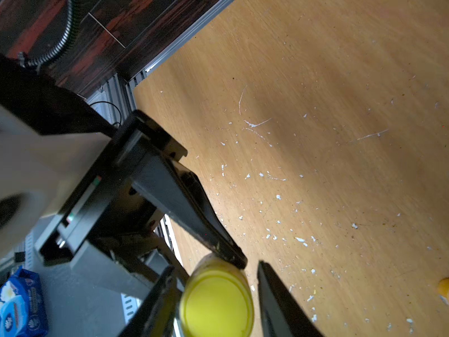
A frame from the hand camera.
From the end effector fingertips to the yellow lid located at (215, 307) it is 0.015 m.
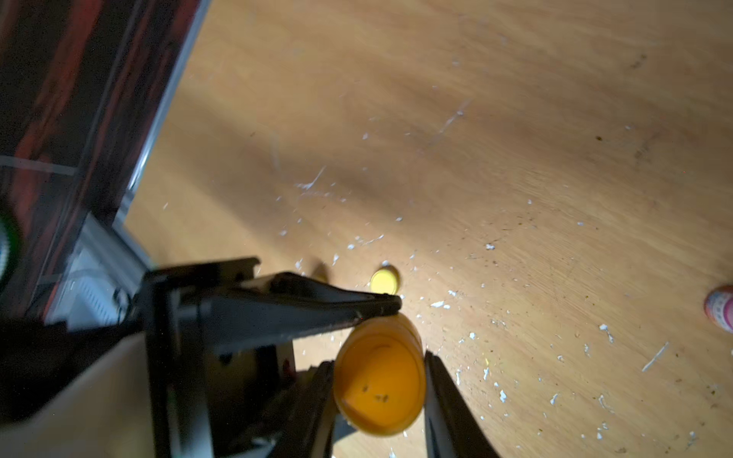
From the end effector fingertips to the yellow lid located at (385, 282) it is 0.208 m.
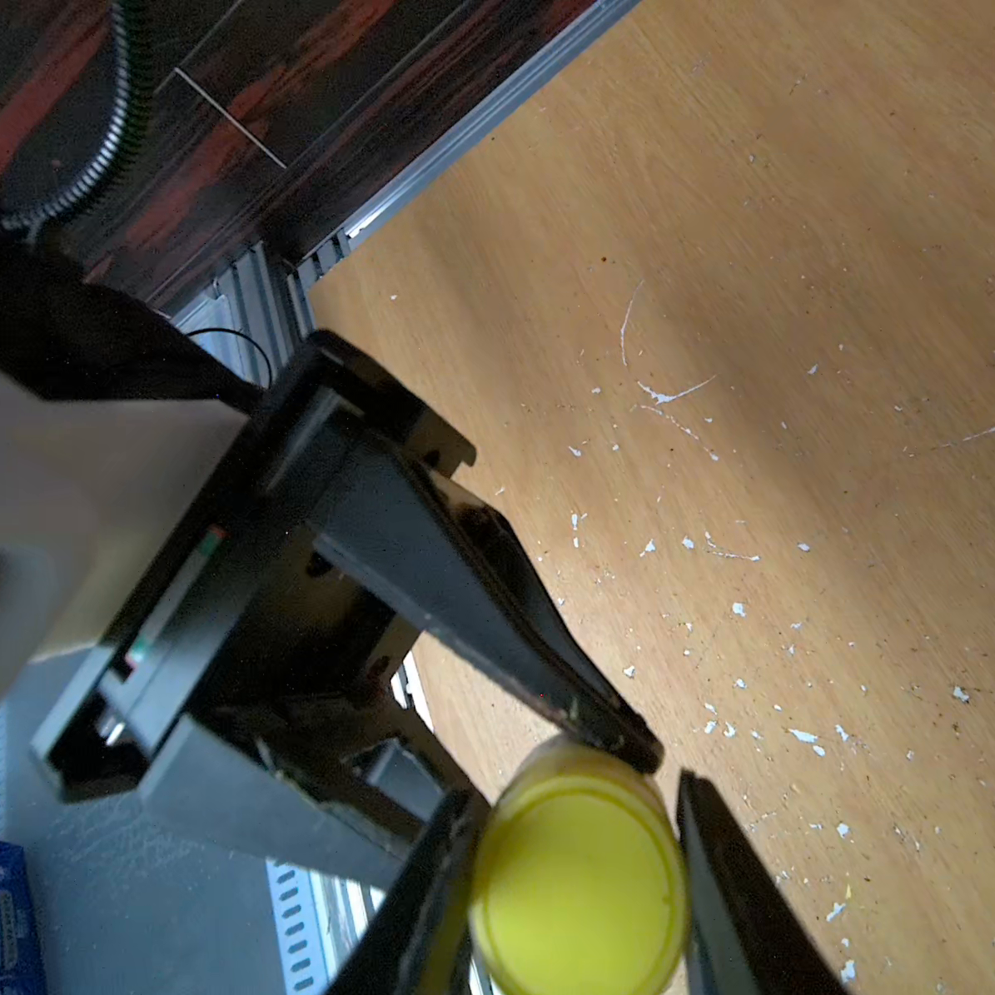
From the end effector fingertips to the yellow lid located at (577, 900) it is 0.015 m.
